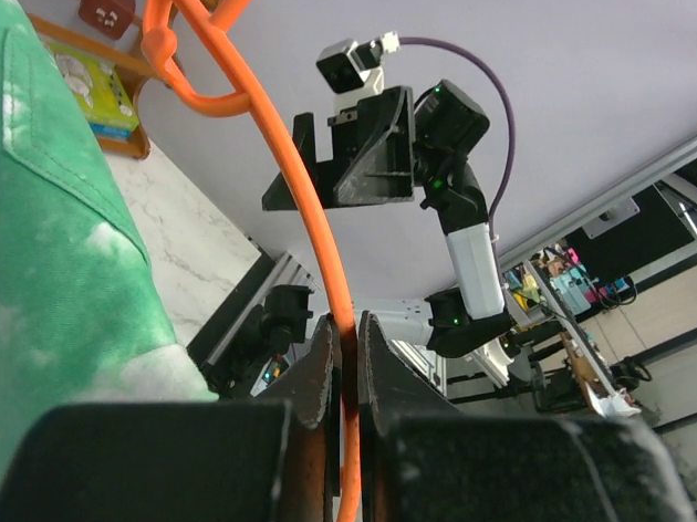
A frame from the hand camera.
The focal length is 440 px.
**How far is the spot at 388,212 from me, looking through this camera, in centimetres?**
It's about 90.0 cm away.

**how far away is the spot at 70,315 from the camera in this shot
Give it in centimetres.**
Somewhere near 15.3 cm.

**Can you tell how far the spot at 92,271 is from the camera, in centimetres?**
About 16.3 cm.

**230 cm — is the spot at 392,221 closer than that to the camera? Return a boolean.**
True

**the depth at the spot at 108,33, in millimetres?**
Depth: 637 mm.

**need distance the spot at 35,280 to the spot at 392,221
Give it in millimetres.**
787 mm or so.

